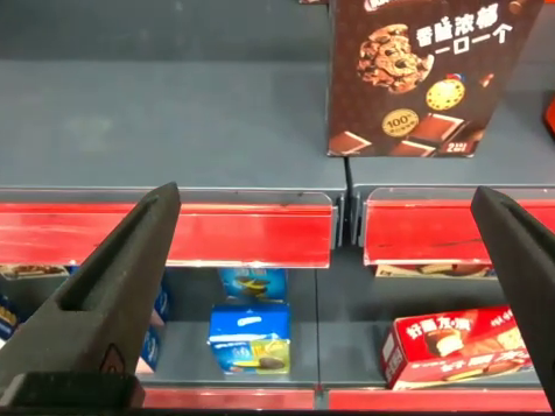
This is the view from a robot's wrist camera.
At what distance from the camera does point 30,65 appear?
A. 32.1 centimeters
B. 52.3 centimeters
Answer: A
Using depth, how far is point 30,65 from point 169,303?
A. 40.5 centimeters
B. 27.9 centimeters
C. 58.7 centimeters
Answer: A
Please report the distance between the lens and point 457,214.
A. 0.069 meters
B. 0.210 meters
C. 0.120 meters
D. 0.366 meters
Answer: B
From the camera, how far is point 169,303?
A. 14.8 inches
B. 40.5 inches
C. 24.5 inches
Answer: C
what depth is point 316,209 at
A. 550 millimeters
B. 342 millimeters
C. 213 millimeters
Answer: C
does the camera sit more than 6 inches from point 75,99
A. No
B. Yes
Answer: B
